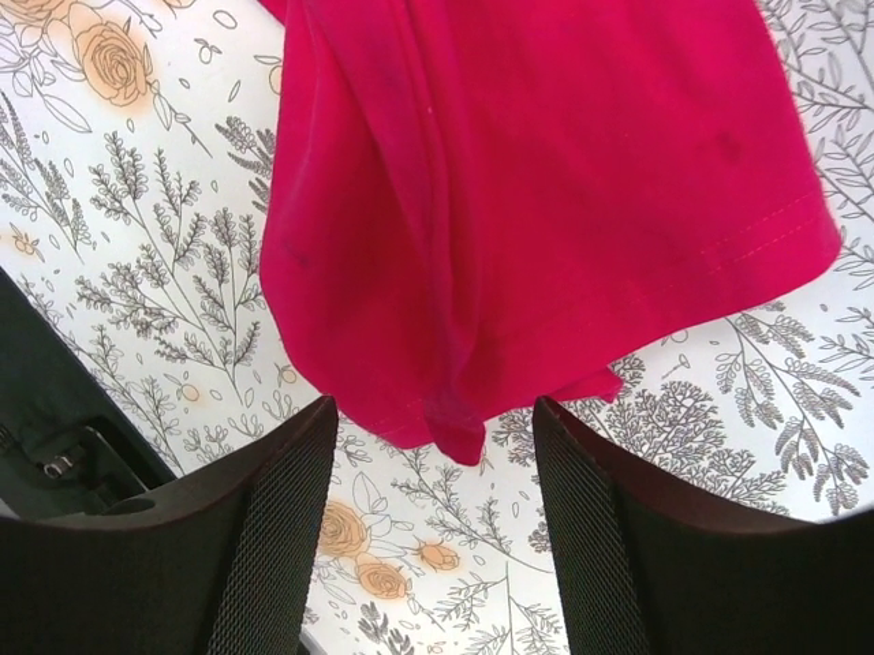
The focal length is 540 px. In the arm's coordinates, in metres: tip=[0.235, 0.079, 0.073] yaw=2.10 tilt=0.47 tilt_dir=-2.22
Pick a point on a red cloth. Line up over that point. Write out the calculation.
Red cloth: pixel (526, 190)
Going straight down, the gripper lands at: (458, 335)
Error right in the picture ≈ 0.020 m
Error up in the picture ≈ 0.048 m
Picture right, in the arm's axes = (cos(yaw), sin(yaw)) = (cos(2.10), sin(2.10)) = (-0.505, 0.863)
Picture up, in the arm's axes = (-sin(yaw), cos(yaw)) = (-0.863, -0.505)
Move = error right × picture right + error up × picture up = 0.020 × (-0.505, 0.863) + 0.048 × (-0.863, -0.505) = (-0.052, -0.007) m
Target = tip + move = (0.235, 0.079) + (-0.052, -0.007) = (0.183, 0.072) m
Distance to move = √((-0.052)² + (-0.007)²) = 0.052 m
Lined up already (within 0.02 m)? 0.052 ≥ 0.02, so no
